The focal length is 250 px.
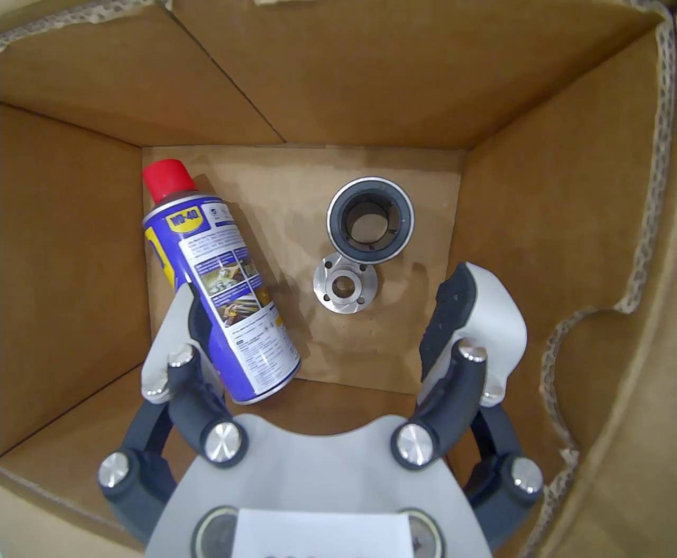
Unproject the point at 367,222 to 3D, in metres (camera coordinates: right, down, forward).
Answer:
(0.031, -0.040, 0.213)

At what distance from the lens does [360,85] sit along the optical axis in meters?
0.114

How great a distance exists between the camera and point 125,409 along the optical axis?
19.2cm

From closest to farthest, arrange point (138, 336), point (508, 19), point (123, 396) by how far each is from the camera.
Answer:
point (508, 19) < point (123, 396) < point (138, 336)

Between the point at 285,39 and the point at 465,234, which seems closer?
the point at 285,39

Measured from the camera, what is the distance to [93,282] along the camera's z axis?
196 mm

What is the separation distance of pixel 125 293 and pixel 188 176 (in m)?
0.127

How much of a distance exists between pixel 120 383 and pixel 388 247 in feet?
0.868

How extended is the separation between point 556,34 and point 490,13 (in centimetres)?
2.4

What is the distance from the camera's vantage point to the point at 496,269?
13.5cm

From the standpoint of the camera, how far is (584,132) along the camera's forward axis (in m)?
0.081

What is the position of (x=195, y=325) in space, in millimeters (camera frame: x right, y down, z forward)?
(-52, 22, 96)

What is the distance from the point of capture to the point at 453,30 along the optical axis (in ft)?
0.245

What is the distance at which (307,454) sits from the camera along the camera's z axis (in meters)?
0.056

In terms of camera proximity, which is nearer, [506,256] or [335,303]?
[506,256]

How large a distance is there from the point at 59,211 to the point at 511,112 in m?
0.288

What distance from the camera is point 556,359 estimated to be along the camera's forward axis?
3.46 inches
